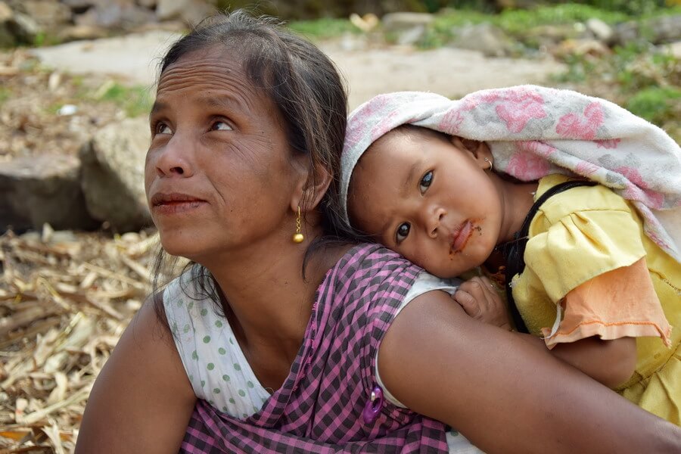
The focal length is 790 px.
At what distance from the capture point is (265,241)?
214cm

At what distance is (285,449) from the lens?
213 cm

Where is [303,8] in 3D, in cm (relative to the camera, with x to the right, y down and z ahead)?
(-72, -422, 1520)

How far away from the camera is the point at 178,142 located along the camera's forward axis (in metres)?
2.04

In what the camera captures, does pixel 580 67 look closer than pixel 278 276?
No

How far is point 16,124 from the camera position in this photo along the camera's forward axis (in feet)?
20.5

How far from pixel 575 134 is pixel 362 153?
1.95 ft

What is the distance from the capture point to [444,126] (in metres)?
2.27

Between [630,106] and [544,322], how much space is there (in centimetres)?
398

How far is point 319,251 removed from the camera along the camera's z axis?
222 cm

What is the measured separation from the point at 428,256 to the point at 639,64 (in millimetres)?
5950

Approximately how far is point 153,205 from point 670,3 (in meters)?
13.0

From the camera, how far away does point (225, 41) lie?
216 cm

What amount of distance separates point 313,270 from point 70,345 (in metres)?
1.86

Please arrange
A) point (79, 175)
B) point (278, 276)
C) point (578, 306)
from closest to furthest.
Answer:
1. point (578, 306)
2. point (278, 276)
3. point (79, 175)

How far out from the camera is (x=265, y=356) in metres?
2.26

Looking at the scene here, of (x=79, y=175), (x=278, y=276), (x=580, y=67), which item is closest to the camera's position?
(x=278, y=276)

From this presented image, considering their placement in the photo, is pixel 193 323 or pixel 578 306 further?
pixel 193 323

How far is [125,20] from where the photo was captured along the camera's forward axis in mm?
13266

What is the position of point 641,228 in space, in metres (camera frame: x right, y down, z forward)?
(0.81, 0.00, 2.10)

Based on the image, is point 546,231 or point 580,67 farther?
point 580,67

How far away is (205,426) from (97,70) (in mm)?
7649

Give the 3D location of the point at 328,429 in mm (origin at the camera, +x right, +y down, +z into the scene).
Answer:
(-32, 547, 2123)
